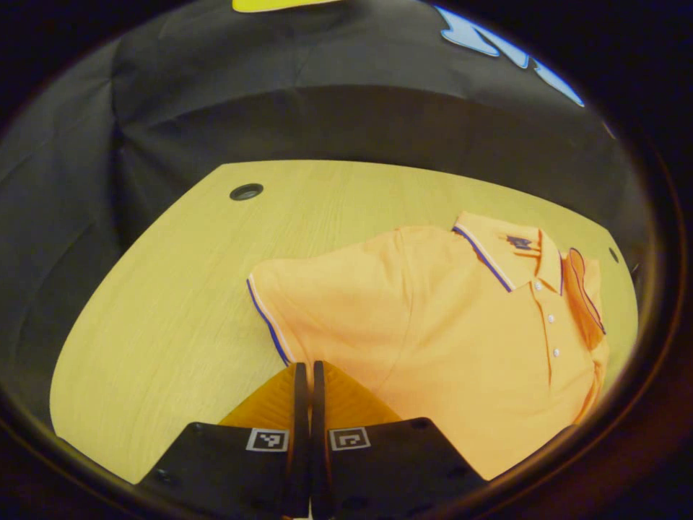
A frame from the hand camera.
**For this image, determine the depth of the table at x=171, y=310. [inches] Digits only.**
7.0

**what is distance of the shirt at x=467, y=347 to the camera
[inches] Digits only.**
6.5

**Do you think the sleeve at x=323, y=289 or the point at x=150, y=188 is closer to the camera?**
sleeve at x=323, y=289

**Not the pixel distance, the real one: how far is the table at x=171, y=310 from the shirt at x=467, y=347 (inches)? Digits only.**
11.1

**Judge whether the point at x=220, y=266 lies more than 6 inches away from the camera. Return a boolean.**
true

